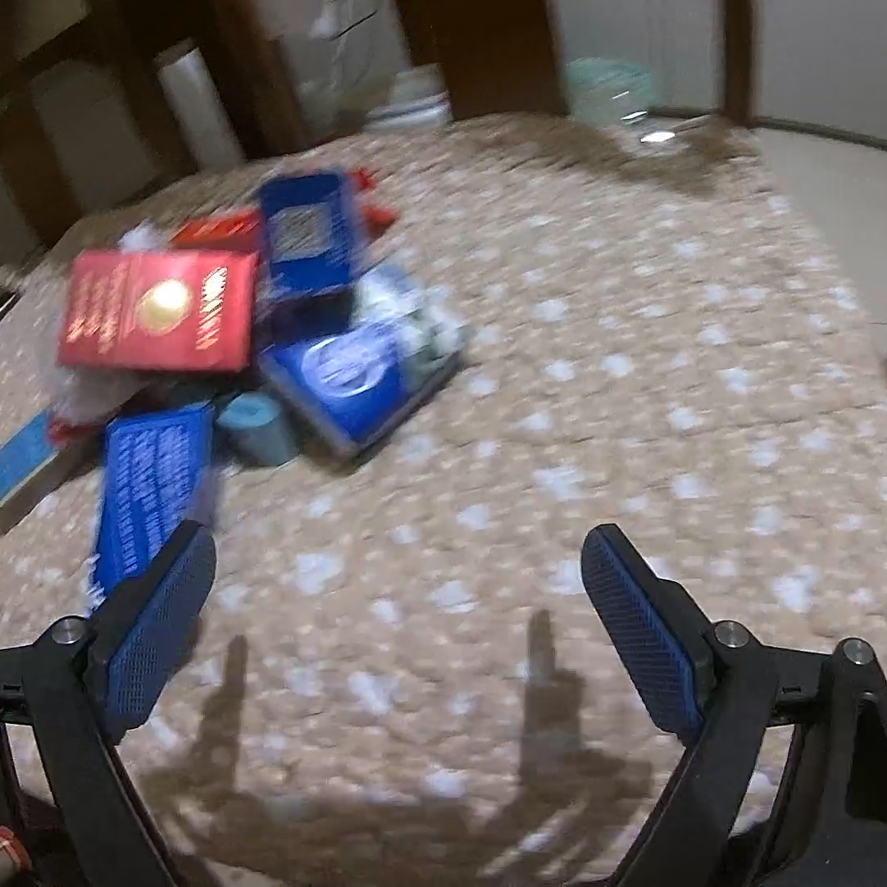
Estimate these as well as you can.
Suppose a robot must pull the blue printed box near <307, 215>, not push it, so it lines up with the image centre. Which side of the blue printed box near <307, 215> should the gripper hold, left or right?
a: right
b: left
a

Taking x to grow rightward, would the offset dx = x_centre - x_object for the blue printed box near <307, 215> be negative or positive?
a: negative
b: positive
b

